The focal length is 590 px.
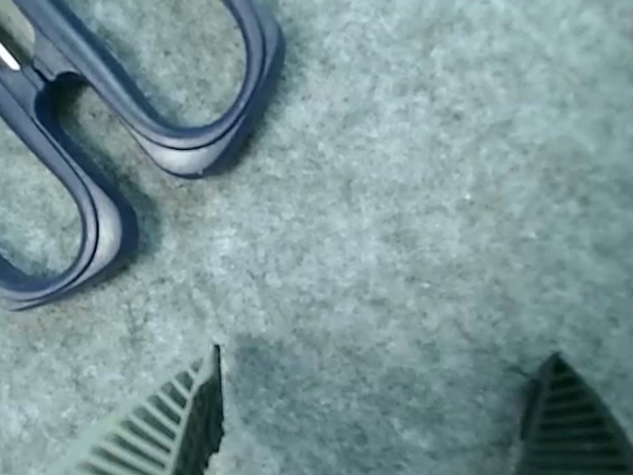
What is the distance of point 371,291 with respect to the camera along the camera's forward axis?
4.56 inches

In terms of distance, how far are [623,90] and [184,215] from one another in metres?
0.083

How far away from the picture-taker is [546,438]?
0.290ft

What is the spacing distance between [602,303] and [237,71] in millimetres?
80

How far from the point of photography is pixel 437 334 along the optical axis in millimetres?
115

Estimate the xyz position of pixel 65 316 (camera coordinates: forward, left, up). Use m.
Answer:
(0.123, 0.053, -0.017)

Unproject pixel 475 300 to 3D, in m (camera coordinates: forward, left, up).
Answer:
(0.114, -0.030, -0.012)

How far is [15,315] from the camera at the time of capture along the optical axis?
0.124 m

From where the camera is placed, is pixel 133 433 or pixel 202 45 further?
pixel 202 45

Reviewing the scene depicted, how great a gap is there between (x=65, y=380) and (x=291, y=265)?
56 mm

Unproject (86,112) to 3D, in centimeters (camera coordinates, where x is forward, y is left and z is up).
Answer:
(11.8, 4.6, 2.5)

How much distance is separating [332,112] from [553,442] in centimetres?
6.7

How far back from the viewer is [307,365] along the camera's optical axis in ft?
0.388

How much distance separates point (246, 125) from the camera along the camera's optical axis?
0.107 metres

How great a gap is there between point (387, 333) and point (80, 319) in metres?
0.064

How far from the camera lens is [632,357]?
0.369 feet

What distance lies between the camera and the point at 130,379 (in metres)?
0.123

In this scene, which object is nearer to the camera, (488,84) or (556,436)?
(556,436)

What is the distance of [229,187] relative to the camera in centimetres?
11.6

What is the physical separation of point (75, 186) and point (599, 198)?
9.6cm
